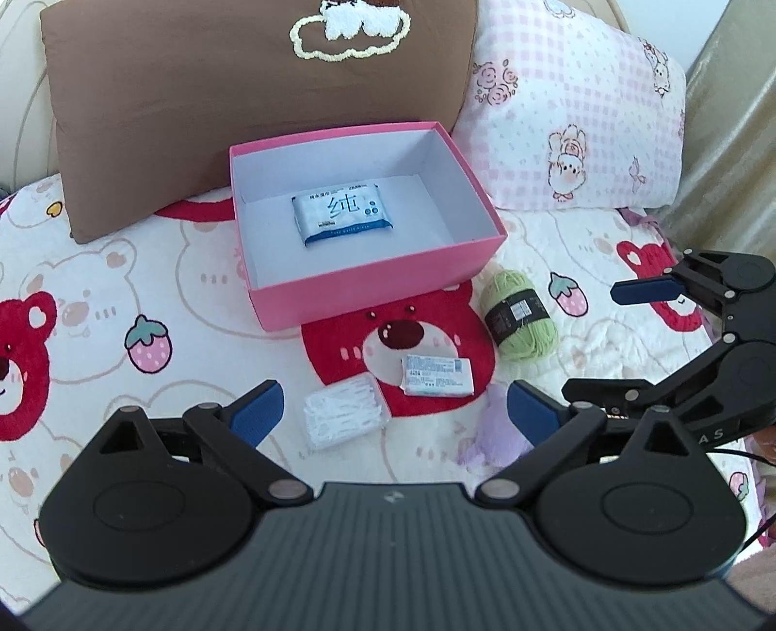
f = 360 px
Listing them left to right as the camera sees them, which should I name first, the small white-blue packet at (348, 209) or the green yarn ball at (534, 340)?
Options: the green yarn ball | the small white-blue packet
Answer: the small white-blue packet
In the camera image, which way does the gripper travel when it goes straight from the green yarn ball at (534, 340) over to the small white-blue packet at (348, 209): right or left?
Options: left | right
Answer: left
